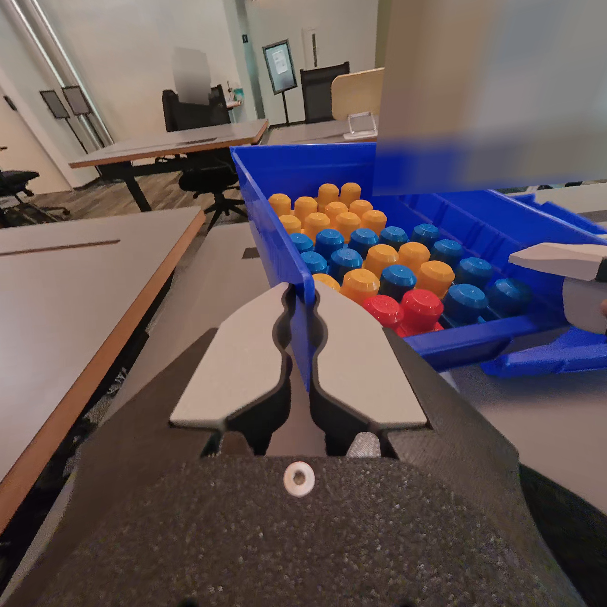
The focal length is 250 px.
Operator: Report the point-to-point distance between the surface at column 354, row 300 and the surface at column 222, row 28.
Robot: 4841 mm
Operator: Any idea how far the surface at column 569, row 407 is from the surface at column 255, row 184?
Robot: 399 mm
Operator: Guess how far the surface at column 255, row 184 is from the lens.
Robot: 200 mm
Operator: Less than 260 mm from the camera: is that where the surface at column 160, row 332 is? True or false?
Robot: false
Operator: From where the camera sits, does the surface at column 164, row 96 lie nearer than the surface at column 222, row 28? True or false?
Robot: true
